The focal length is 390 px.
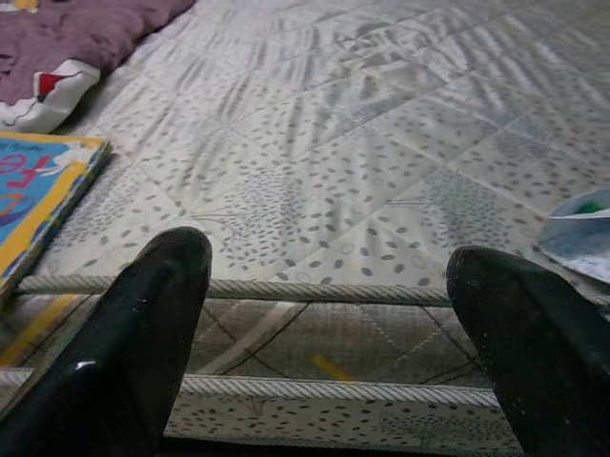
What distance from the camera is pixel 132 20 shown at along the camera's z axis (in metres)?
0.593

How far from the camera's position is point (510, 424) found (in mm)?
76

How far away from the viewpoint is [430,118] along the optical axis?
407 millimetres

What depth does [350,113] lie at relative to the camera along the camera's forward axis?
41.9 centimetres

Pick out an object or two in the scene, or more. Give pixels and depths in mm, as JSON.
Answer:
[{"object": "book", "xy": [43, 196], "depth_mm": 310}]

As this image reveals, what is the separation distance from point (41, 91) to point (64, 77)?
3.4 cm

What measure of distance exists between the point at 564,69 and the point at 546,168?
246mm

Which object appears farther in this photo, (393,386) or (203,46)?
(203,46)

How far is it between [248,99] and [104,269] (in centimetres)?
26.3

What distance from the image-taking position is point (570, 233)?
0.261 metres

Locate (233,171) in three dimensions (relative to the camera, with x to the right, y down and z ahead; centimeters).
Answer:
(-6.6, -5.2, 34.9)

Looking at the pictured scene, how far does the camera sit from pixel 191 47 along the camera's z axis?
22.71 inches

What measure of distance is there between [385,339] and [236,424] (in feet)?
0.545

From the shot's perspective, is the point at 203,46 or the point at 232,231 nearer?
the point at 232,231

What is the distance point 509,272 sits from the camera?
0.250 feet

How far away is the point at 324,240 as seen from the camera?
11.24 inches

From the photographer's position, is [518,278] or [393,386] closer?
[518,278]

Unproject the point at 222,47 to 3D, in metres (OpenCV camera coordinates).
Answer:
(-0.125, -0.272, 0.574)
